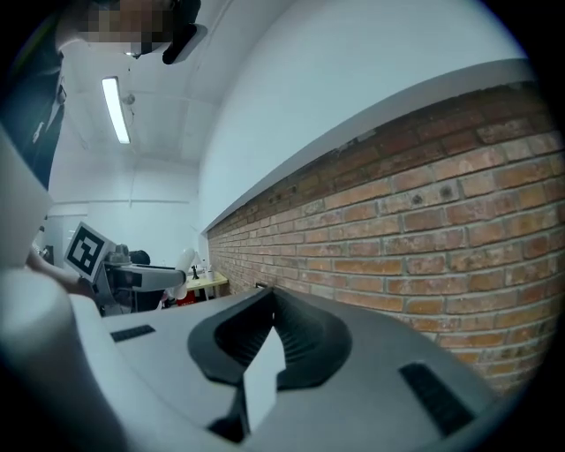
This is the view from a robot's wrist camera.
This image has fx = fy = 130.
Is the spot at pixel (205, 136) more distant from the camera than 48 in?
yes
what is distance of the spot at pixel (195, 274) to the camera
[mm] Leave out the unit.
1428
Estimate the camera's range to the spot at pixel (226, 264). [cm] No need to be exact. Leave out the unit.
144
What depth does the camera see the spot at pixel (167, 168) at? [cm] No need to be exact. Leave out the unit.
207
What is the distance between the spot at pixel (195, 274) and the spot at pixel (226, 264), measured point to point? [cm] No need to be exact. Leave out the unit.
45
